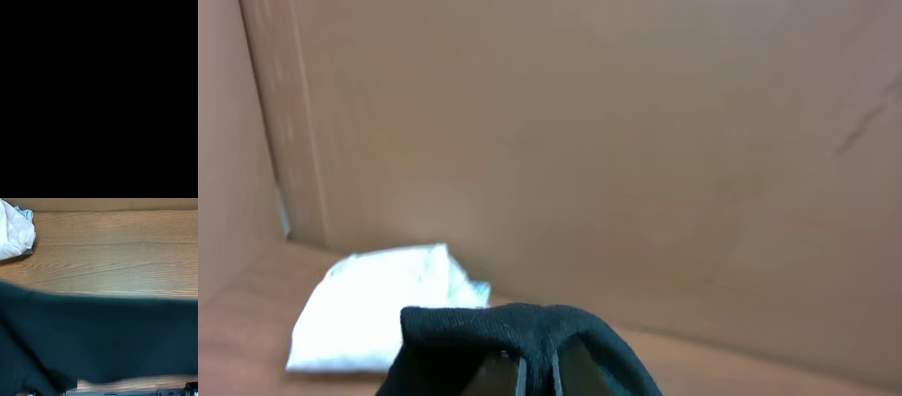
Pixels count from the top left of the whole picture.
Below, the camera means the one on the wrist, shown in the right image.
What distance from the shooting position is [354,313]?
2.076 ft

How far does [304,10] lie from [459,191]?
0.367 m

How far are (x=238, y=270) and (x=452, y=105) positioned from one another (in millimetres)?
554

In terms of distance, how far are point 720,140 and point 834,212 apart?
0.254m

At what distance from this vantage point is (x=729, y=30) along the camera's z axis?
51.2 centimetres

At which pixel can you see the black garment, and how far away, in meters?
(506, 330), 0.080 meters

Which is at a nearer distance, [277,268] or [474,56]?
[474,56]

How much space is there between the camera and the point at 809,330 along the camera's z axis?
85.5 cm

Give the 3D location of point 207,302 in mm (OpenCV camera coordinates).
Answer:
(-629, 191, 694)

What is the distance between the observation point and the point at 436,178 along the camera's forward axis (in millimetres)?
712

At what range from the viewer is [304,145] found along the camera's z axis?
2.316 feet

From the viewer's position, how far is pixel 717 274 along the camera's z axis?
2.558 ft

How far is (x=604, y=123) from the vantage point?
24.03 inches

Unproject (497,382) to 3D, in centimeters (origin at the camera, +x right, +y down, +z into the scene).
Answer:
(-0.8, 2.9, 6.1)

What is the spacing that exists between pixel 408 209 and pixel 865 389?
112.3 centimetres

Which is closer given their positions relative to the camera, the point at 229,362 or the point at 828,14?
the point at 828,14

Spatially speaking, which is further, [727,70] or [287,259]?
[287,259]

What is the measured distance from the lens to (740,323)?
865mm

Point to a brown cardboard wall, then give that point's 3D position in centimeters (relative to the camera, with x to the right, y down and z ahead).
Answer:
(613,134), at (10.0, -10.1, 61.9)
